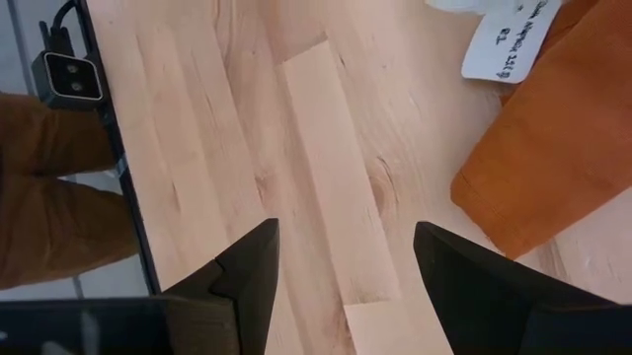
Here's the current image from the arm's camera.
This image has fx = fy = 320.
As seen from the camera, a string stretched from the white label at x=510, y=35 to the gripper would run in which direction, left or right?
Left
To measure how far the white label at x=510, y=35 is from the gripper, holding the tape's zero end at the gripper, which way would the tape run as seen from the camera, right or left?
Right
